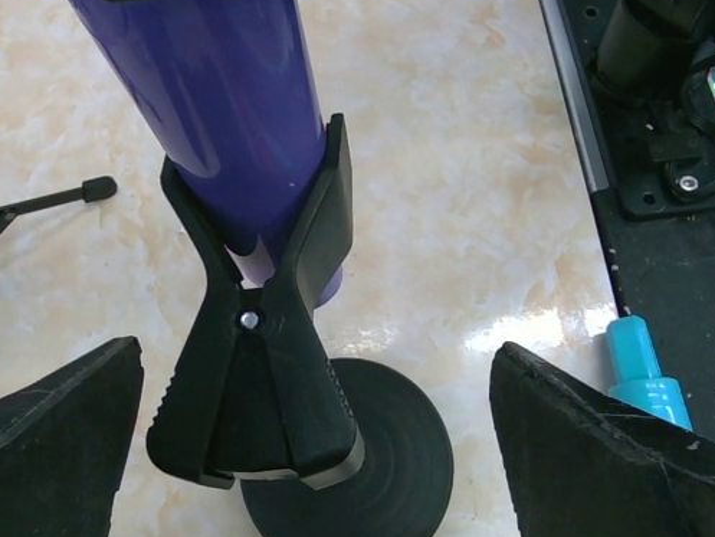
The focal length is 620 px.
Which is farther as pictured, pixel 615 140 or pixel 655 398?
pixel 615 140

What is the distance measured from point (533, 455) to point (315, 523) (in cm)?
21.1

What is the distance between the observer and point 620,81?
15.00 inches

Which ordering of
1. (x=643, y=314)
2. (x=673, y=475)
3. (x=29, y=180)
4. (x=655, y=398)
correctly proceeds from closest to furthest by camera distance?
(x=673, y=475) < (x=655, y=398) < (x=643, y=314) < (x=29, y=180)

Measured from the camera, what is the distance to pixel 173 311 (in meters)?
0.36

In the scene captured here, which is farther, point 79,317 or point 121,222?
point 121,222

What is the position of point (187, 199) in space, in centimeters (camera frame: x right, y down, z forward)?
(-3.3, -1.3, 11.9)

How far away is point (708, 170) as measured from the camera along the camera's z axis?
1.217ft

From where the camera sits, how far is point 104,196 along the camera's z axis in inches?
15.39

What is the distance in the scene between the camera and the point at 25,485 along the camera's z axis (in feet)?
0.29

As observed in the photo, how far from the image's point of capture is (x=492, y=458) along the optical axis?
32.7cm

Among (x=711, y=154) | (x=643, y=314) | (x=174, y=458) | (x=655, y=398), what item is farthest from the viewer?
(x=711, y=154)

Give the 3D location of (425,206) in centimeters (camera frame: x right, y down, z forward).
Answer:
(4.0, -3.8, 38.4)

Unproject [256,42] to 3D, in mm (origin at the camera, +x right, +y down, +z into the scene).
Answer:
(-15, -33, 89)

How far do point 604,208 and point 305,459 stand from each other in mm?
319

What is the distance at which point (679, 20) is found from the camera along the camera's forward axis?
0.30 metres

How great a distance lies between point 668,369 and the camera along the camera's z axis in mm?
338

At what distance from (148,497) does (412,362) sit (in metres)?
0.16

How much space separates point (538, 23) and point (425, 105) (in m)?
0.10

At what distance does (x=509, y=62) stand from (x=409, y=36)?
0.07m

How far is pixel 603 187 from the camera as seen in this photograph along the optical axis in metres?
0.38

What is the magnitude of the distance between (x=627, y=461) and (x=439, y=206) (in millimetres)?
305

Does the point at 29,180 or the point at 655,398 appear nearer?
the point at 655,398
